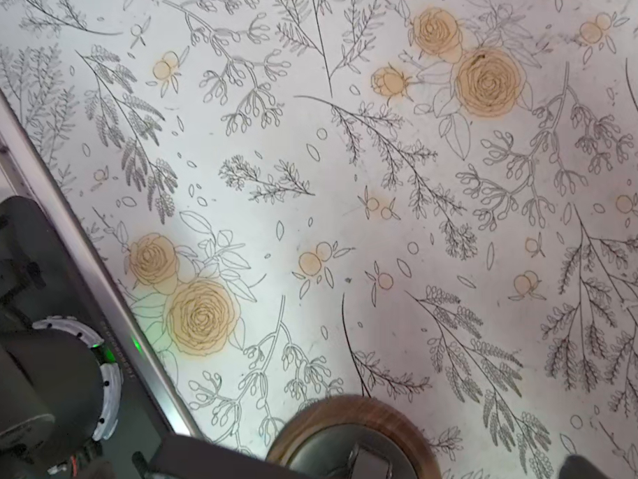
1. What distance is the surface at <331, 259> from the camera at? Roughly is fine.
Roughly 0.26 m.
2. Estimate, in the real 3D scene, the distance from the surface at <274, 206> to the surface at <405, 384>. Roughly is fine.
Roughly 0.12 m.
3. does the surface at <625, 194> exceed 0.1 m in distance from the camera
Yes.
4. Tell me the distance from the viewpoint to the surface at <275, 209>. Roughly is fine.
It's roughly 0.27 m from the lens.
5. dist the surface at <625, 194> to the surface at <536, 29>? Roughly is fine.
About 0.10 m, straight-line.
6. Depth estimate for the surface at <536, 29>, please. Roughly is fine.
I'd say 0.26 m.
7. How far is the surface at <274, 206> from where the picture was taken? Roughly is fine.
Depth: 0.27 m.
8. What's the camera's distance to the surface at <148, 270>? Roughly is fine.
Somewhere near 0.27 m.
